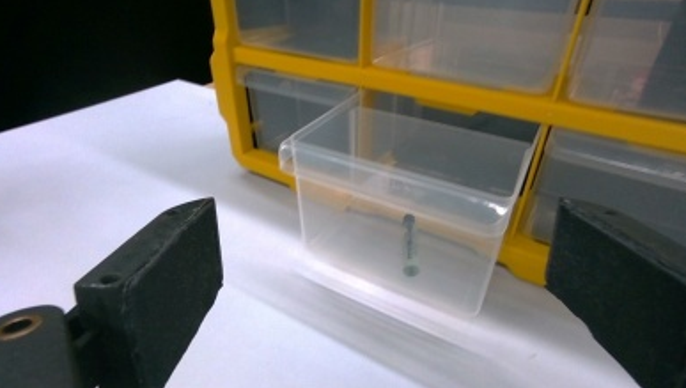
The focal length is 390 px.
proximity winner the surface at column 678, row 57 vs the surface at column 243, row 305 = The surface at column 678, row 57.
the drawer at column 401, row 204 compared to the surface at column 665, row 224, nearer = The drawer at column 401, row 204.
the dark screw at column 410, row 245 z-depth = 19.7cm.
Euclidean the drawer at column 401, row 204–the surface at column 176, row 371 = 14.9cm.
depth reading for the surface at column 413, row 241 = 19.4cm.
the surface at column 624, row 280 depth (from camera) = 7.3cm.
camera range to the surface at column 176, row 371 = 20.6cm.
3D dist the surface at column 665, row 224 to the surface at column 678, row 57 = 9.0cm.
